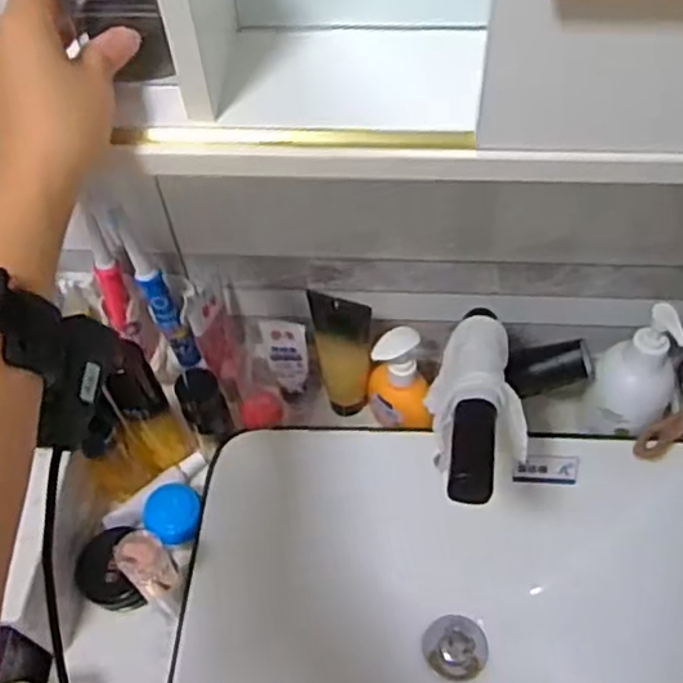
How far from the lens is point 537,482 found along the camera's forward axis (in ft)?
2.327

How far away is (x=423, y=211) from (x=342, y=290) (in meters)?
0.115

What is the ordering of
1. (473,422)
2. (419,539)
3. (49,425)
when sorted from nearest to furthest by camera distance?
(49,425) < (473,422) < (419,539)

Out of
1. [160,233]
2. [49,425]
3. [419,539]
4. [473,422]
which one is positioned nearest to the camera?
[49,425]

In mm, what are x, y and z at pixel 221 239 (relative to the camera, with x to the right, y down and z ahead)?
(-103, -87, 681)

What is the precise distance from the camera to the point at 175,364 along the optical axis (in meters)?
0.759

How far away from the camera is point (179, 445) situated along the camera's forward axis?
2.448 feet

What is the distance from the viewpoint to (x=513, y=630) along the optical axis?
685 mm

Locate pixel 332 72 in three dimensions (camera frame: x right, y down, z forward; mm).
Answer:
(-5, -160, 480)

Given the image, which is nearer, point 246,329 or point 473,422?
point 473,422

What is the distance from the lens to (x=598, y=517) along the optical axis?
68.4 centimetres

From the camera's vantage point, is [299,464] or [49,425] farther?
[299,464]

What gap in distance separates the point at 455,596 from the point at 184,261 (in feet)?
1.293

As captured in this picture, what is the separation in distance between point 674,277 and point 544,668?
14.25 inches

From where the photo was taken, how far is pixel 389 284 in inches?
27.84

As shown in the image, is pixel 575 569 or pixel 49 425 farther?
pixel 575 569

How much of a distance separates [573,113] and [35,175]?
26.8cm

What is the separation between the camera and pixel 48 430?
38.4cm

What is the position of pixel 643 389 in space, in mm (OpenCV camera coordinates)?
(263, 41, 667)

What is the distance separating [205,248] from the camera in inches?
26.72

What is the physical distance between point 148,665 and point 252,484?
17.7 centimetres

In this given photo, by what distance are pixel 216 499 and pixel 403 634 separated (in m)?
0.214

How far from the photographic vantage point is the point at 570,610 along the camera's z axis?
67.4 centimetres
